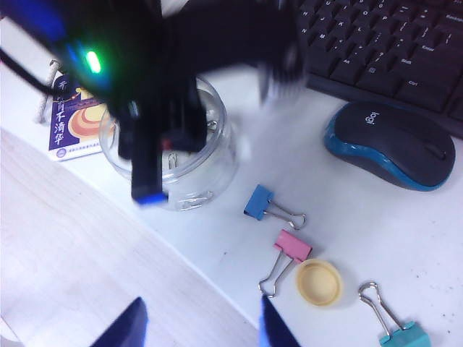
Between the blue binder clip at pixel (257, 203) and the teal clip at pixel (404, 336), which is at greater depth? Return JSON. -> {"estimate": "blue binder clip"}
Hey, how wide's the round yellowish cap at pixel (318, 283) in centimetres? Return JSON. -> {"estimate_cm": 3.0}
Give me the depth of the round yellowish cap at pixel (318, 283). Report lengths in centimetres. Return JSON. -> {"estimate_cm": 23.6}
